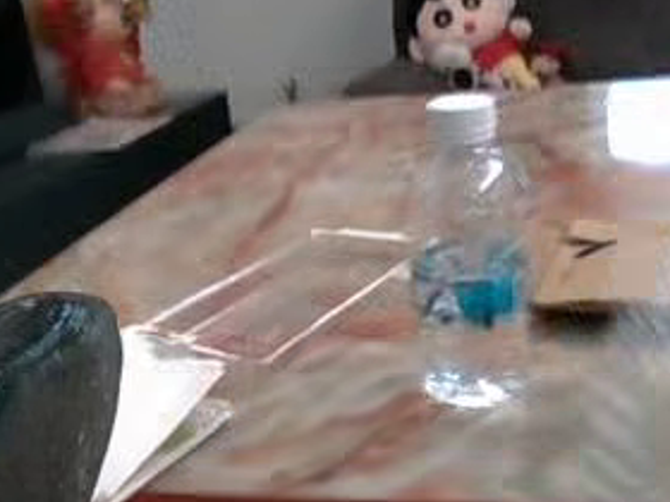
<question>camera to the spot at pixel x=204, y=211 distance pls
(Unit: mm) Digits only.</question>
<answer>796</answer>
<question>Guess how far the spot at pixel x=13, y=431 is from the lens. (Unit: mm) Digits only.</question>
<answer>72</answer>
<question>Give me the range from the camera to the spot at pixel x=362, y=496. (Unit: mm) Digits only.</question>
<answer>379</answer>
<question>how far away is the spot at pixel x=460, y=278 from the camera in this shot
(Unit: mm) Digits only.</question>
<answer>400</answer>
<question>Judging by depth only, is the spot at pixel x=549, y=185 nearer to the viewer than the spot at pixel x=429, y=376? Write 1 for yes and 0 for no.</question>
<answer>0</answer>
